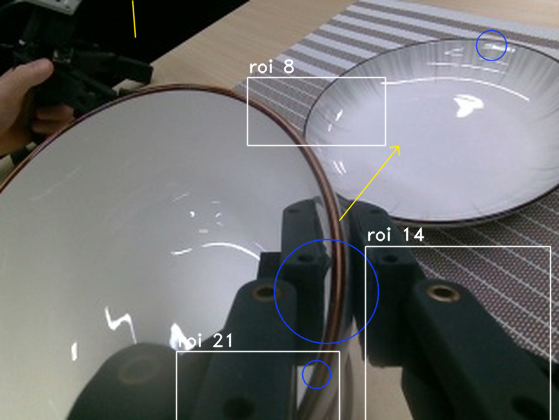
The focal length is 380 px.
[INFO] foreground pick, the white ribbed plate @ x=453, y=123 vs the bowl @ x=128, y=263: bowl
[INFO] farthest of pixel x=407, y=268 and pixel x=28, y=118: pixel x=28, y=118
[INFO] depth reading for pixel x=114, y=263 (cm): 18.4
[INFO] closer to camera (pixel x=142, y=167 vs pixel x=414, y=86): pixel x=142, y=167
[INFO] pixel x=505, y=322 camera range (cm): 18.5
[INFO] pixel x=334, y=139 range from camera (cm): 28.8
